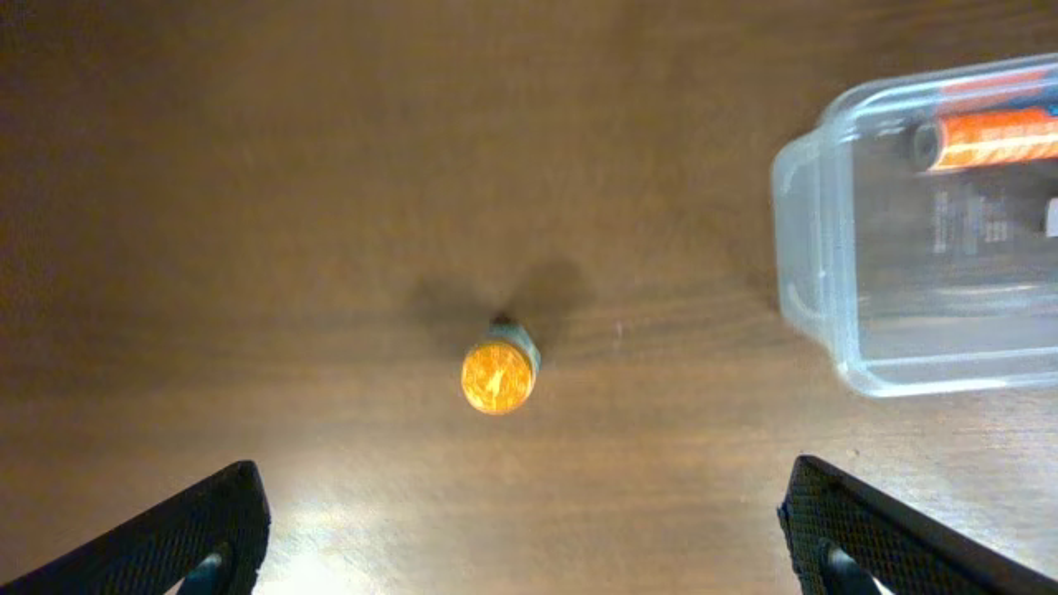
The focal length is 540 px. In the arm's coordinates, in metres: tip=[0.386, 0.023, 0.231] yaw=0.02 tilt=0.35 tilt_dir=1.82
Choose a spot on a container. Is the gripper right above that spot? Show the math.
Container: at (916, 248)
Spot straight below the gripper: (561, 309)
Offset right in the image ≈ 0.208 m
Offset up in the image ≈ 0.041 m
Image right, in the arm's axes = (cos(yaw), sin(yaw)) = (cos(0.02), sin(0.02)) = (1.000, 0.020)
Image up, in the arm's axes = (-sin(yaw), cos(yaw)) = (-0.020, 1.000)
Move = offset right * image right + offset up * image up = 0.208 * (1.000, 0.020) + 0.041 * (-0.020, 1.000) = (0.207, 0.045) m
Goal = tip + move = (0.386, 0.023) + (0.207, 0.045) = (0.593, 0.068) m
Length of the move = sqrt(0.207^2 + 0.045^2) = 0.212 m
Lined up (within 0.02 m)? 0.212 >= 0.02, so no
